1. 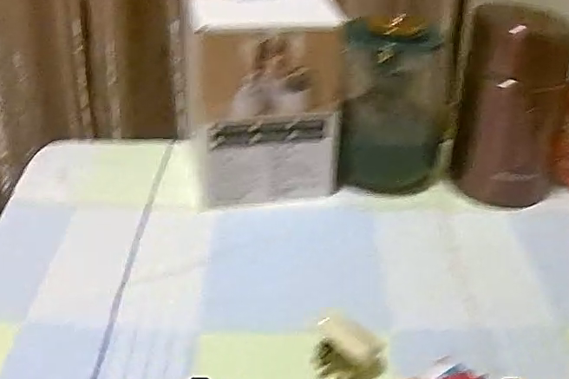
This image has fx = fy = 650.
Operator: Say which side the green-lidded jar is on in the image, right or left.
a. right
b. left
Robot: a
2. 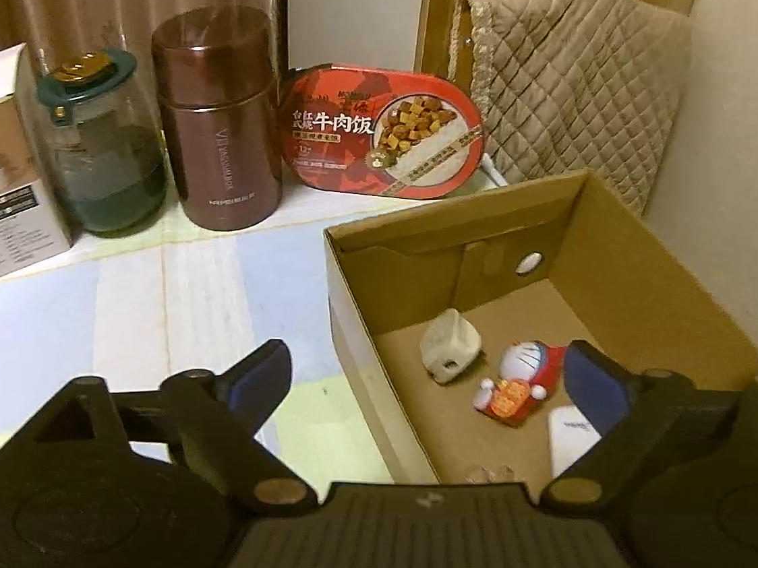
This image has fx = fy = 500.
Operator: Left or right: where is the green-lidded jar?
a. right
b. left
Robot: b
